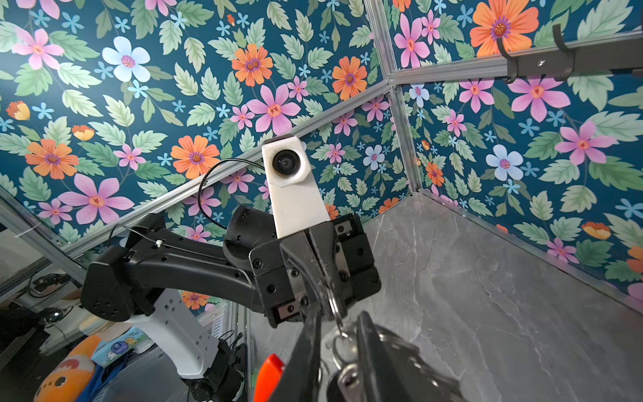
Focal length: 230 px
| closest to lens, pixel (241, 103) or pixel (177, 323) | Pixel (177, 323). |
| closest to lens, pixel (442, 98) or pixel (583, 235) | Pixel (583, 235). |
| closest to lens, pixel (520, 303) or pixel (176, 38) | Pixel (520, 303). |
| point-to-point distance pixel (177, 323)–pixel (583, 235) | 765 millimetres. |
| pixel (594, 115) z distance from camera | 350 millimetres. |
